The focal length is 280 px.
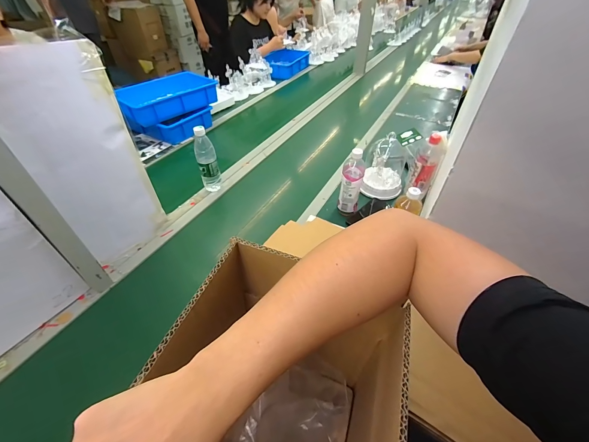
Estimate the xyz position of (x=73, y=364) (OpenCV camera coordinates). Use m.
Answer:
(-0.531, 0.346, 0.664)

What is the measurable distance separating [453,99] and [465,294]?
1.789 metres

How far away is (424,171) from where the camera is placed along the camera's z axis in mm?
874

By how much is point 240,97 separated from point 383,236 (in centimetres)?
166.2

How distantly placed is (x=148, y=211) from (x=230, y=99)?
38.00 inches

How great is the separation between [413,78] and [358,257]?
2.073 m

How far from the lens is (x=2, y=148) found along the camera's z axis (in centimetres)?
45.1

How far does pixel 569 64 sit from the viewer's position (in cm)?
39.1

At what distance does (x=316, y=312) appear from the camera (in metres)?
0.223

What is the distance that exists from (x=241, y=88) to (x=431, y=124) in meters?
1.092

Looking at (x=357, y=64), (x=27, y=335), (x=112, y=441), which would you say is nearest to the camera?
(x=112, y=441)

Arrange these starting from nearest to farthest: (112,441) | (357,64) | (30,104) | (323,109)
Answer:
(112,441)
(30,104)
(323,109)
(357,64)

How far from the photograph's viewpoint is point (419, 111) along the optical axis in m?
1.628

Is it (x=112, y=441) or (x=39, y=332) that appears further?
(x=39, y=332)

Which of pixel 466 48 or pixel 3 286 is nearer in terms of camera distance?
pixel 3 286

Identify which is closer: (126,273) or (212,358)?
(212,358)

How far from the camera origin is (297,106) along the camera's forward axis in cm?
221.2

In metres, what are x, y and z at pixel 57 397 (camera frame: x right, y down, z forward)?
(-0.556, 0.414, 0.647)

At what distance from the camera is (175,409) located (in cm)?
18.7

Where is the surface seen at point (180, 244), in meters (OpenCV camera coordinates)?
(-0.372, 0.075, 0.903)

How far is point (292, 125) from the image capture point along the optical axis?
1400 mm

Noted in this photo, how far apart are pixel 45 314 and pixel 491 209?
1001 mm

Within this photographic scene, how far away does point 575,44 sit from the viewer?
378 mm
